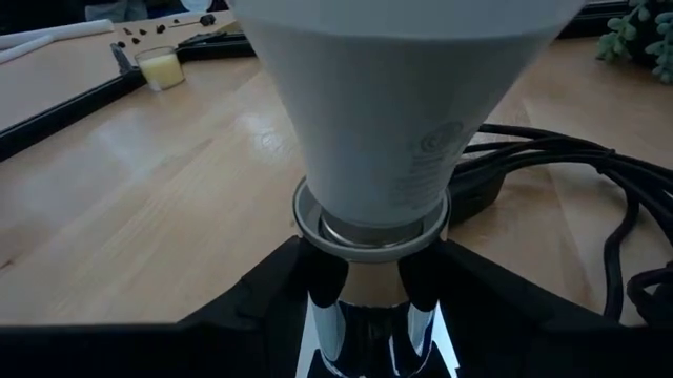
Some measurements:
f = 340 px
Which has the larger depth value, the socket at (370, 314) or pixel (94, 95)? pixel (94, 95)
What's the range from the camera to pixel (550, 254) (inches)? 6.3
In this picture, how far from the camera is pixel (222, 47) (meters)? 0.525
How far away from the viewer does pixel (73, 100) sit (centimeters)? 40.0
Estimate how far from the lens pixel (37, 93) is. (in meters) 0.497
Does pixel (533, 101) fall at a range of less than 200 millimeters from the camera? no
